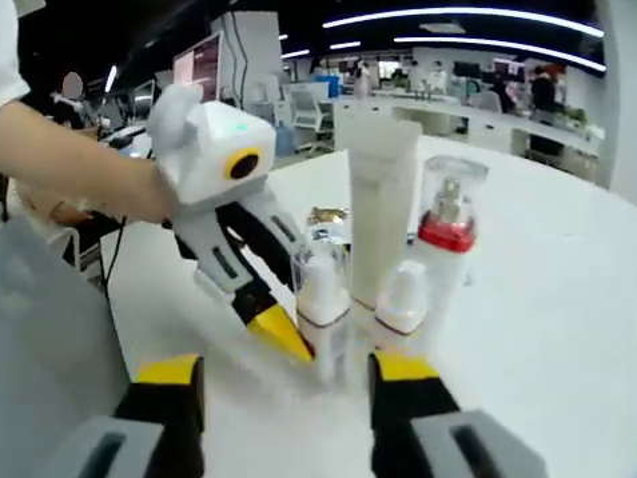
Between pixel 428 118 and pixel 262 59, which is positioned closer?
pixel 428 118

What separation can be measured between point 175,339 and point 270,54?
4.90 m

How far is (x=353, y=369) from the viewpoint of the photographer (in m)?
0.22

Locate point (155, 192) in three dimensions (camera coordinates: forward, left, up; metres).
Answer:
(0.179, 0.119, 0.034)

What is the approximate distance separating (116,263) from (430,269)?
1.441 feet

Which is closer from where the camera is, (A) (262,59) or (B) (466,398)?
(B) (466,398)

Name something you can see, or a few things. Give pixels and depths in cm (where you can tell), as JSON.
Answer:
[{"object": "small bottle", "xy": [321, 294], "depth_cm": 15.5}, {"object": "grey mesh chair", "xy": [23, 314]}, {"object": "big white tube marked REVITALIFT", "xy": [383, 200], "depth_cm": 18.8}, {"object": "red collar", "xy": [448, 220], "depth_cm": 15.6}]

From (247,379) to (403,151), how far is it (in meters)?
0.21

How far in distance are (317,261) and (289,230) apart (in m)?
0.07

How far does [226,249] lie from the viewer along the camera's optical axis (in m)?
0.18

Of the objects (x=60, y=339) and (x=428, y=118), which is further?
(x=428, y=118)

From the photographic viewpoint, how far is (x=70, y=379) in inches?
5.67

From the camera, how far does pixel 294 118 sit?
3435 millimetres

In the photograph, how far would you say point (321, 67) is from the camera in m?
4.85

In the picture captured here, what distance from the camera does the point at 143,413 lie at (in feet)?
0.19

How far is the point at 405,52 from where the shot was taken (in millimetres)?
4504

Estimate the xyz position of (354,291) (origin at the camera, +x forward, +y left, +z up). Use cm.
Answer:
(24.7, -3.3, -4.7)

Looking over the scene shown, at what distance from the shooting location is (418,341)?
7.21 inches
